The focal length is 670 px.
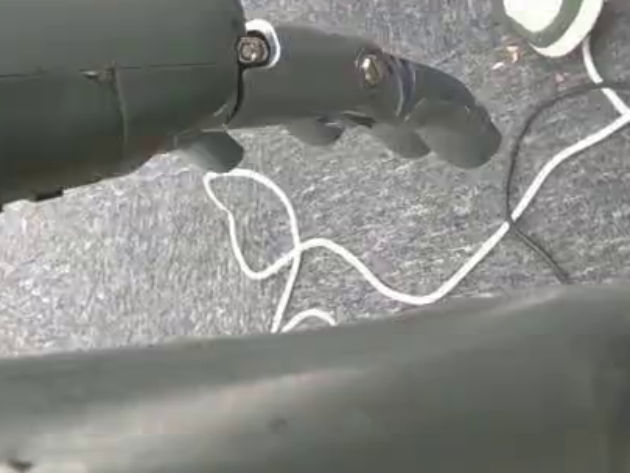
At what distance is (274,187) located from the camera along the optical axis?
0.840 meters

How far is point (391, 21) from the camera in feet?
2.599

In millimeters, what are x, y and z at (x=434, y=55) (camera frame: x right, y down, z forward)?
(130, -196, 741)

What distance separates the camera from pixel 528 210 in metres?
0.623

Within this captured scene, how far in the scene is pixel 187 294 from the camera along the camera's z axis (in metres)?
0.886

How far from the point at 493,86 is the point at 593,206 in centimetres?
17.1

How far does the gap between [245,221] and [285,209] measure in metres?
0.067

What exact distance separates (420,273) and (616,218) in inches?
7.54

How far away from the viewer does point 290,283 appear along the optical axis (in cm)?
77.9

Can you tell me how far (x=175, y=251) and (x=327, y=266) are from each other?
269 millimetres

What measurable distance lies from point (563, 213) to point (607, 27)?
0.583 ft

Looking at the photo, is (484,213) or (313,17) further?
(313,17)

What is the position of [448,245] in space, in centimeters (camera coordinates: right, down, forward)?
(13.3, 0.9, 66.7)

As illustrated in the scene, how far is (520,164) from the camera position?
0.642m

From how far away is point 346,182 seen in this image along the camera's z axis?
772 mm

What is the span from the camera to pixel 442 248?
0.669m

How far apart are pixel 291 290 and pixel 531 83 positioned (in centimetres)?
33.8

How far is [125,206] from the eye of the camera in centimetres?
102.2

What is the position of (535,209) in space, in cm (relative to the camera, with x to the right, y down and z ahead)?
(20.4, -2.4, 61.9)
